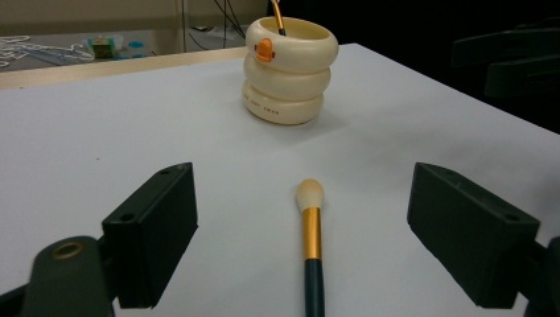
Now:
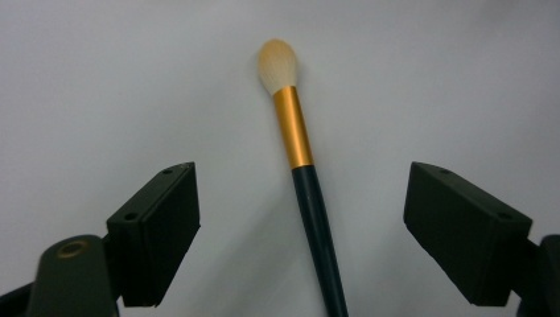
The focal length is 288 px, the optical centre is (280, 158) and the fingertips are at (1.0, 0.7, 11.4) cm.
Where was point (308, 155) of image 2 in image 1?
[319, 253]
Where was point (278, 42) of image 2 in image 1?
[314, 181]
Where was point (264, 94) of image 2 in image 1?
[296, 209]
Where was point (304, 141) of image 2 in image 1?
[318, 244]
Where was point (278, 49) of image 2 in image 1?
[313, 184]
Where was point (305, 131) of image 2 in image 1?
[320, 238]
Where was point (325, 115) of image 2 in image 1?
[335, 236]
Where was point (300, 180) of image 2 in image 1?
[309, 268]
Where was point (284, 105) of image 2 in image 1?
[309, 218]
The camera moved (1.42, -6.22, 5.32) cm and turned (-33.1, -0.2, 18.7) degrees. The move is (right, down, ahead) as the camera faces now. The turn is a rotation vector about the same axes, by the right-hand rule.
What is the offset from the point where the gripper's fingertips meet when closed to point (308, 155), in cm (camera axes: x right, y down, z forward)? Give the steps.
Same point in image 1: (319, 253)
Lens distortion: small
Without the rotation = (319, 253) rotated by (33.1, 0.2, -18.7) degrees = (321, 67)
Parallax in y = 67 - 155 = -88 px
Pixels from centre = 67 - 158 = -91 px
Depth = (focal length * move down - pixels from centre * move ahead) / parallax = (288 * (-6.22) - (-91) * 5.32) / (-88) = (-1791.36 - (-484.12)) / (-88) = -1307.24 / (-88) = 14.9 cm
Right of the camera = (x - centre x) * depth / focal length = (308 - 280) * 14.9 / 288 = 1.4 cm
Down from the camera = (y - centre y) * depth / focal length = (155 - 158) * 14.9 / 288 = -0.2 cm
Offset = (right, down, depth) - fingertips = (1.4, -0.2, 14.9) - (1.0, 0.7, 11.4) = (0.4, -0.9, 3.5) cm
Between the fingers? no
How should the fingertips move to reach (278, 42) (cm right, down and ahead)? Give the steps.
Same point in image 1: (314, 181)
Lens distortion: small
Without the rotation = (314, 181) rotated by (33.1, 0.2, -18.7) degrees = (296, -11)
Parallax in y = -11 - 42 = -53 px
Pixels from centre = -11 - 158 = -169 px
Depth = (focal length * move down - pixels from centre * move ahead) / parallax = (288 * (-6.22) - (-169) * 5.32) / (-53) = (-1791.36 - (-899.08)) / (-53) = -892.28 / (-53) = 16.8 cm
Right of the camera = (x - centre x) * depth / focal length = (278 - 280) * 16.8 / 288 = -0.1 cm
Down from the camera = (y - centre y) * depth / focal length = (42 - 158) * 16.8 / 288 = -6.8 cm
Offset = (right, down, depth) - fingertips = (-0.1, -6.8, 16.8) - (1.0, 0.7, 11.4) = (-1.1, -7.5, 5.4) cm
Between the fingers? no
